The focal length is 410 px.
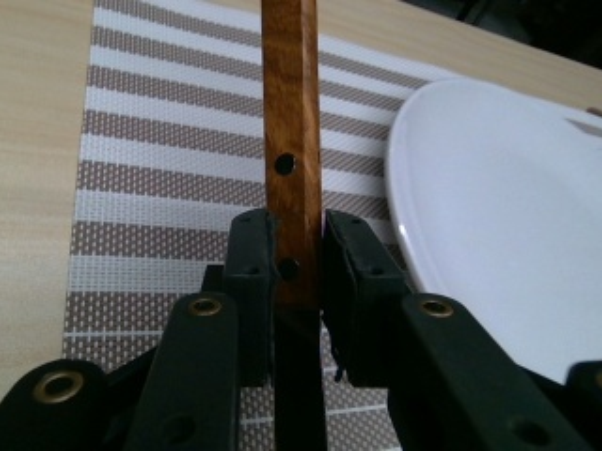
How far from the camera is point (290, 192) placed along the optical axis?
0.314ft

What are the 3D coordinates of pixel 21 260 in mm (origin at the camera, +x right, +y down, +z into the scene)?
(-78, 10, 106)

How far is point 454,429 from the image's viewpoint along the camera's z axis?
55 mm

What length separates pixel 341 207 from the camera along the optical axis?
0.17 m

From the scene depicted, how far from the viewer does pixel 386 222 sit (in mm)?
176

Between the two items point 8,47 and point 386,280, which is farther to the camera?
point 8,47

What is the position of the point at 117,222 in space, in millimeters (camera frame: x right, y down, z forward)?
(-58, -1, 124)

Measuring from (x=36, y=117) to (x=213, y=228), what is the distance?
7.0cm

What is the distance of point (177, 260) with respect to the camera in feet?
0.41

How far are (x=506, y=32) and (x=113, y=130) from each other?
2.38 meters

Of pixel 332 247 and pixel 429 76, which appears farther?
pixel 429 76

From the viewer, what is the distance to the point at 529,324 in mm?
178

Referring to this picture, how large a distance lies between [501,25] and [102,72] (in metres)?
2.40

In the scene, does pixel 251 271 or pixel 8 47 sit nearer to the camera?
pixel 251 271

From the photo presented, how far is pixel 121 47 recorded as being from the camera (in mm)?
159

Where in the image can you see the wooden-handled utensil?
(292, 121)

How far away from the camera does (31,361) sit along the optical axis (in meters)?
0.10

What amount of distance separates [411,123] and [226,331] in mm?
156
